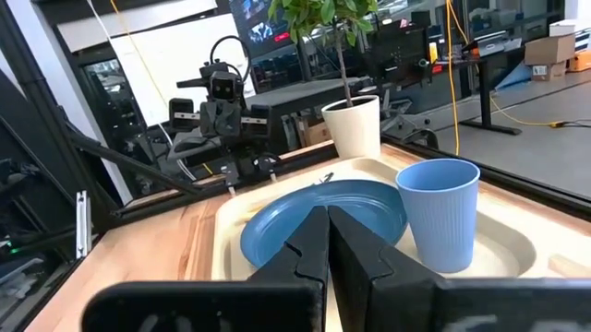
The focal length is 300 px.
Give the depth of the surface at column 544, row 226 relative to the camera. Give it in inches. 13.9 inches from the camera.
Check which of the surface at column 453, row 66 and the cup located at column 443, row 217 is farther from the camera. That's the surface at column 453, row 66.
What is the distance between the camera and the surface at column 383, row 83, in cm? Maybe 238.5 centimeters.
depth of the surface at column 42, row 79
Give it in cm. Its depth is about 61.1 centimeters.
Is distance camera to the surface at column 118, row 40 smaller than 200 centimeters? nope
